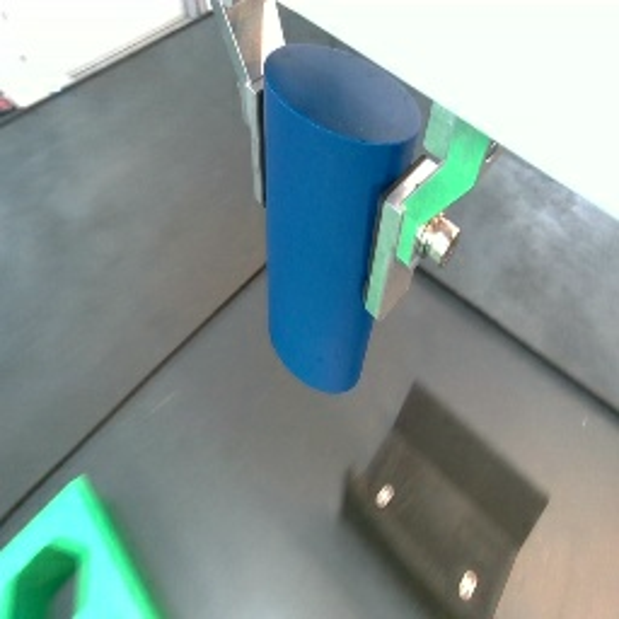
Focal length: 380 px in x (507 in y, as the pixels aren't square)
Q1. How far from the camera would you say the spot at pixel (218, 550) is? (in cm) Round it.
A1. 31 centimetres.

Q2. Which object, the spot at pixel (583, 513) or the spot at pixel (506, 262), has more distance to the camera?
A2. The spot at pixel (506, 262).

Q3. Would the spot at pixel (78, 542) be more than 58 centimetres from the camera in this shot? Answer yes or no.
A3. No.

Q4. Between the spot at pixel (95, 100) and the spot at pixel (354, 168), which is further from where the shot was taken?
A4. The spot at pixel (95, 100).

